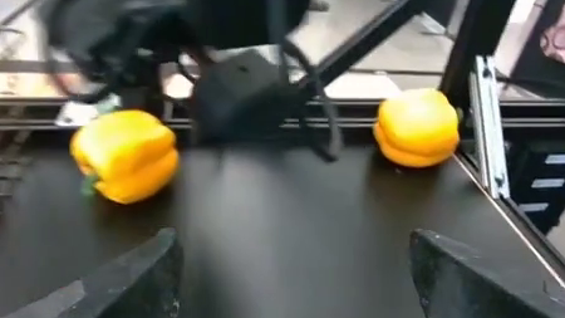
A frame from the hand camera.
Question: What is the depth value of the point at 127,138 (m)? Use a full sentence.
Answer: The depth of the point at 127,138 is 0.323 m.

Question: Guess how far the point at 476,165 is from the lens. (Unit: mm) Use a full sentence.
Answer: In camera coordinates, the point at 476,165 has a depth of 464 mm.

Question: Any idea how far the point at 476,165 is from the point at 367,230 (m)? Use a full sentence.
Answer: The distance of the point at 476,165 from the point at 367,230 is about 0.183 m.

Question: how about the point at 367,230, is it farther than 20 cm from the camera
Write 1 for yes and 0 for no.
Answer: 1

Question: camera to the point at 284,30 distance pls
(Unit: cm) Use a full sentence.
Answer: The range from the camera to the point at 284,30 is 22.7 cm.

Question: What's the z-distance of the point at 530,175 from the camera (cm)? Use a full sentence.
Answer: From the viewpoint of this photo, the point at 530,175 is 55.9 cm away.

